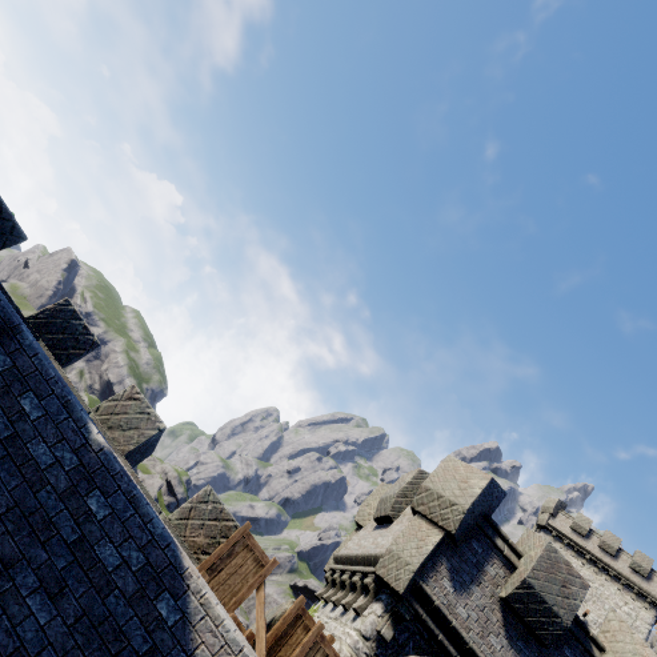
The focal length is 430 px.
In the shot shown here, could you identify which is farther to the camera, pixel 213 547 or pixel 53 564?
pixel 213 547

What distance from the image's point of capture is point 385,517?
12.7 metres

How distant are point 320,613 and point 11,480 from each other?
400 inches

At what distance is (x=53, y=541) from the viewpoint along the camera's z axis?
502cm

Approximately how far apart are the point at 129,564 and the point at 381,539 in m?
8.41

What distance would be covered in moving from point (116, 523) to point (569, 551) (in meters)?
45.8

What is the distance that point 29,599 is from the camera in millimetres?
4739

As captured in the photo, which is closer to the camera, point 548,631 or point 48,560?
point 48,560

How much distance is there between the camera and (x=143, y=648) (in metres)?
4.78

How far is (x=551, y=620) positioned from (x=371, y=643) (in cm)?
413

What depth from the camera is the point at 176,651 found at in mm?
4835

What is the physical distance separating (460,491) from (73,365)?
84219 millimetres

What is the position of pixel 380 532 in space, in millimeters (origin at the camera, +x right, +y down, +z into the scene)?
(1554, 6049, 12602)

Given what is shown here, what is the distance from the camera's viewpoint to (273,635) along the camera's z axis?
836 cm

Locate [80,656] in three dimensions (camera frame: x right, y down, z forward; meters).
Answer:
(-2.65, 3.52, 4.62)

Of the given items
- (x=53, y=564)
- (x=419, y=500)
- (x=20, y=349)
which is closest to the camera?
(x=53, y=564)

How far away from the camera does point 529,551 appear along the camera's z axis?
1055 cm

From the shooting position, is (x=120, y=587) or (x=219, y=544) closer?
(x=120, y=587)

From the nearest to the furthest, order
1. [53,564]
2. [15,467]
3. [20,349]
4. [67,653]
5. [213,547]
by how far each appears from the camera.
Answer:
1. [67,653]
2. [53,564]
3. [15,467]
4. [20,349]
5. [213,547]

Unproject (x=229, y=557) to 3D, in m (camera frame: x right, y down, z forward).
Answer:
(-2.00, 4.67, 8.72)

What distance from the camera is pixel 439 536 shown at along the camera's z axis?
10143 mm

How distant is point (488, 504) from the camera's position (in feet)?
35.6

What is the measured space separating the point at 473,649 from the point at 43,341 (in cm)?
1187
